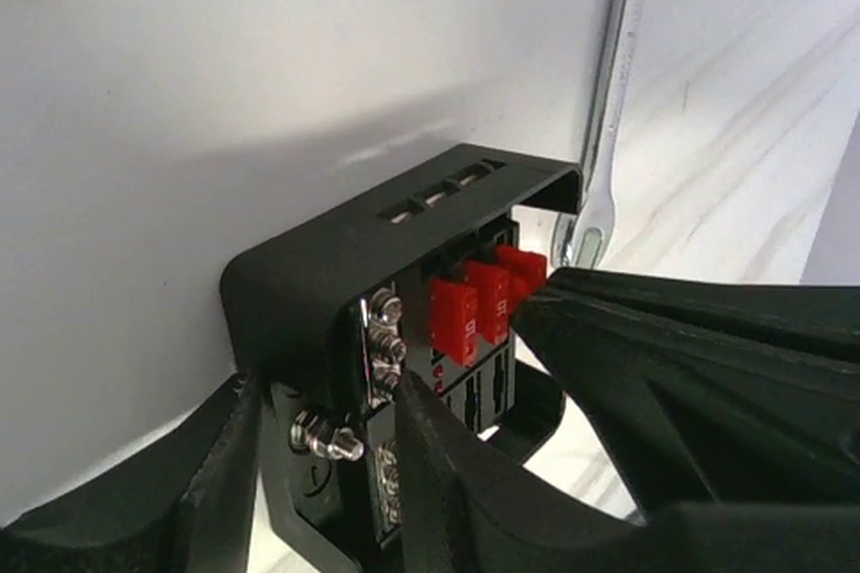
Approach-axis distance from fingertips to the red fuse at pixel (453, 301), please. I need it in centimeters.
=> The red fuse at pixel (453, 301) is 1.5 cm ahead.
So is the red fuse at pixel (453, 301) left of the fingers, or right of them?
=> Hmm, right.
